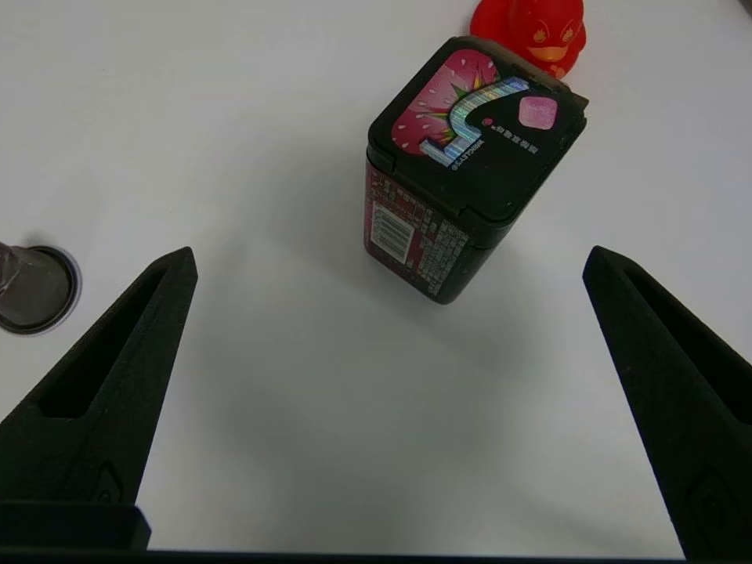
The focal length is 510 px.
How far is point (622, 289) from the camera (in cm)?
10.0
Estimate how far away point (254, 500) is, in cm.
17.5
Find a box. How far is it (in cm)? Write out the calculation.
Pixel: (466, 168)
Edges: (385, 108), (523, 211)
Span in the image = sqrt((523 - 385)^2 + (211 - 108)^2) = 172 px
Physical span ≈ 4.2 cm
Distance = focal length * physical span / span in the image = 510 * 4.2 / 172 = 12.5 cm
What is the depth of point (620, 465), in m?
0.176
